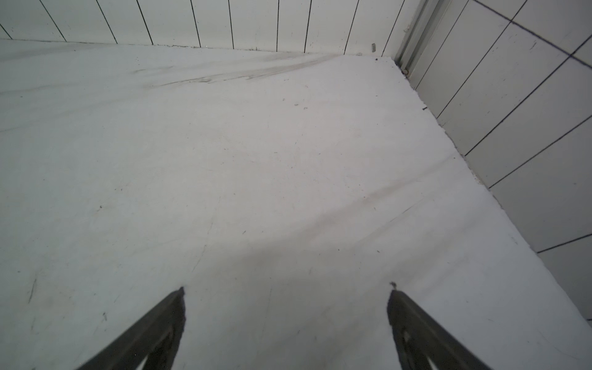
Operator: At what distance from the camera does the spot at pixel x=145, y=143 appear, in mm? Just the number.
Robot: 219
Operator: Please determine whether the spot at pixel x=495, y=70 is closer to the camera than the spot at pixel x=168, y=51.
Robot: Yes.
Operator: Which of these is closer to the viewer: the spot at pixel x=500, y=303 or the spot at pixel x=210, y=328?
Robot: spot at pixel x=210, y=328
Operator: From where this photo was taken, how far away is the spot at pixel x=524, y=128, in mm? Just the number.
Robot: 224
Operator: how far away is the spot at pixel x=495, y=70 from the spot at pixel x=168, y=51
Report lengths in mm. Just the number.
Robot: 463
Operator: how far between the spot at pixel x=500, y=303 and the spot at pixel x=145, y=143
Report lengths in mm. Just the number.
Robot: 339
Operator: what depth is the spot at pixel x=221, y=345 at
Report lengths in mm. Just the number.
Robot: 128
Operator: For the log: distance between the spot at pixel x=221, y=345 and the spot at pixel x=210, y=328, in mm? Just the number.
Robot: 11
